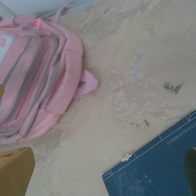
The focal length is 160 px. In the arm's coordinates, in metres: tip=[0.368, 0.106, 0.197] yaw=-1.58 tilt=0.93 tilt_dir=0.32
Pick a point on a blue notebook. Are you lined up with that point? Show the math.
Blue notebook: at (170, 167)
Where the gripper would land if lowered vertically: (156, 160)
Gap right in the image ~ 0.019 m
Gap up in the image ~ -0.010 m
Image right, in the arm's axes = (cos(yaw), sin(yaw)) = (cos(-1.58), sin(-1.58)) = (-0.009, -1.000)
Image up, in the arm's axes = (-sin(yaw), cos(yaw)) = (1.000, -0.009)
Move = gap right * image right + gap up * image up = 0.019 * (-0.009, -1.000) + (-0.010) * (1.000, -0.009) = (-0.010, -0.019) m
New position = tip + move = (0.368, 0.106) + (-0.010, -0.019) = (0.358, 0.087) m
Length of the move = sqrt((-0.010)**2 + (-0.019)**2) = 0.021 m
Lined up (within 0.02 m)? 0.021 >= 0.02, so no
